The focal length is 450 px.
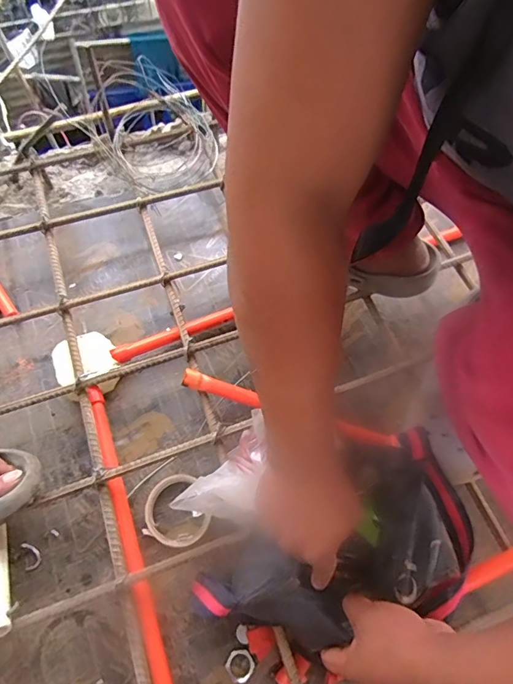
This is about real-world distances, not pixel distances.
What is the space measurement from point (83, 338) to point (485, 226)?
557mm

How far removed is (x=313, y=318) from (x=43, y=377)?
0.54m

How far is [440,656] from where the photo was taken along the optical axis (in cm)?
37.5

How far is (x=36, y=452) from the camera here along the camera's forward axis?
64.0 cm

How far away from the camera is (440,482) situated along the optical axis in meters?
0.55

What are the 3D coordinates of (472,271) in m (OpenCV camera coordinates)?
(0.365, -0.119, 0.757)

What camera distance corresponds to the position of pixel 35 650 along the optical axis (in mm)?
536

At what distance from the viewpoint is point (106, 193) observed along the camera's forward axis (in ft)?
2.81

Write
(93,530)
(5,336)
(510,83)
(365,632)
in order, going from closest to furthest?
(510,83)
(365,632)
(93,530)
(5,336)

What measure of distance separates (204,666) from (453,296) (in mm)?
672

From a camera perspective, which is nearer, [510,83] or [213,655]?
[510,83]

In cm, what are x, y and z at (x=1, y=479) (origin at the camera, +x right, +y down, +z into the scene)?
(-30.6, 16.5, 53.6)

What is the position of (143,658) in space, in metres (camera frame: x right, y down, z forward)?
(-0.128, 0.357, 0.504)

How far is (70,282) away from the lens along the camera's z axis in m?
0.79

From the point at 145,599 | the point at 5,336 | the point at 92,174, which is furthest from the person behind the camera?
the point at 92,174

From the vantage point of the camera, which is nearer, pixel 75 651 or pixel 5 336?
pixel 75 651

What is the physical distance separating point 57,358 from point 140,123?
506 mm

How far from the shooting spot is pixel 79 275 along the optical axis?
797mm

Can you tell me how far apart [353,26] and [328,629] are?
519 millimetres

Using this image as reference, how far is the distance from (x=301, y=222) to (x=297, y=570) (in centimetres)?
38.5

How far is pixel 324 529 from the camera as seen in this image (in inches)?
16.22

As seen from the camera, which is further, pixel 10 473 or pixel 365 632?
pixel 10 473

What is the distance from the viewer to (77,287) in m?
0.76
